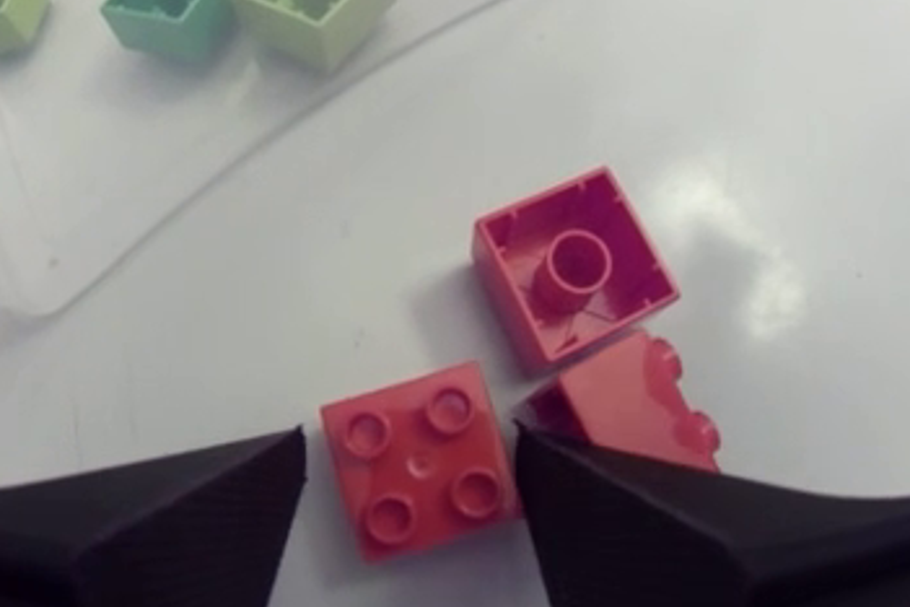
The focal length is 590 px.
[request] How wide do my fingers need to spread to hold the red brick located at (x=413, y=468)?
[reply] ~31 mm
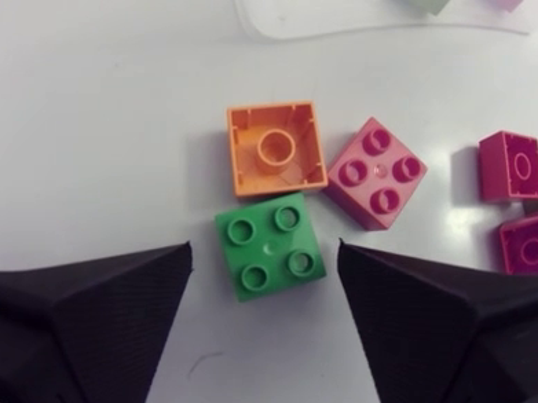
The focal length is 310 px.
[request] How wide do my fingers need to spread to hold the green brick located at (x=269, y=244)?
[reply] ~32 mm
